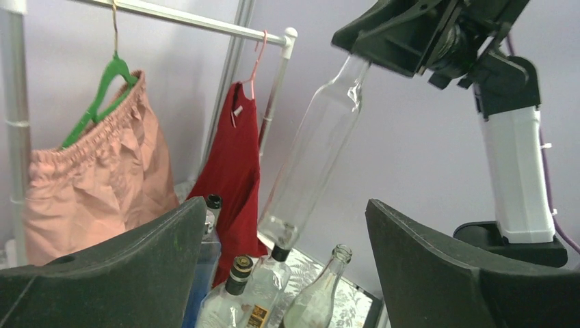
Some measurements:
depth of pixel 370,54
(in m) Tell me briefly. Seen from the camera, pixel 370,54 lies at a depth of 0.294 m.
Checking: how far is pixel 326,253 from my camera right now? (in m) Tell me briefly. The camera sees pixel 326,253 at a depth of 0.950 m.
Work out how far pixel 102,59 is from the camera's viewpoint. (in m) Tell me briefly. In camera coordinates, pixel 102,59 has a depth of 0.599 m.
